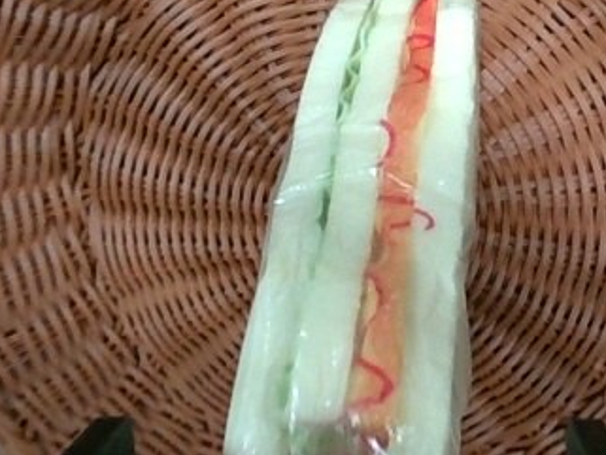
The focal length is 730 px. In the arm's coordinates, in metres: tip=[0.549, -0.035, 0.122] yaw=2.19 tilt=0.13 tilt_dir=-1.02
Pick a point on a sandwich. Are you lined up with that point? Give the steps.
Sandwich: pixel (361, 280)
Where the gripper would land: (356, 429)
Gap right in the picture: about -0.001 m
Gap up in the picture: about 0.031 m
Picture right, in the arm's axes = (cos(yaw), sin(yaw)) = (cos(2.19), sin(2.19)) = (-0.580, 0.814)
Picture up, in the arm's axes = (-sin(yaw), cos(yaw)) = (-0.814, -0.580)
Move = gap right * picture right + gap up * picture up = -0.001 * (-0.580, 0.814) + 0.031 * (-0.814, -0.580) = (-0.025, -0.019) m
Target = tip + move = (0.549, -0.035) + (-0.025, -0.019) = (0.524, -0.054) m
Distance to move = sqrt((-0.025)^2 + (-0.019)^2) = 0.031 m
Lined up (within 0.02 m)? 0.031 >= 0.02, so no
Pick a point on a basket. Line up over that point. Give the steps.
Basket: pixel (29, 108)
Where the gripper would land: (356, 429)
Gap right in the picture: about -0.136 m
Gap up in the picture: about 0.068 m
Picture right, in the arm's axes = (cos(yaw), sin(yaw)) = (cos(2.19), sin(2.19)) = (-0.580, 0.814)
Picture up, in the arm's axes = (-sin(yaw), cos(yaw)) = (-0.814, -0.580)
Move = gap right * picture right + gap up * picture up = -0.136 * (-0.580, 0.814) + 0.068 * (-0.814, -0.580) = (0.024, -0.150) m
Target = tip + move = (0.549, -0.035) + (0.024, -0.150) = (0.573, -0.185) m
Distance to move = sqrt(0.024^2 + (-0.150)^2) = 0.152 m
Lined up to begin with (within 0.02 m)? 0.152 >= 0.02, so no
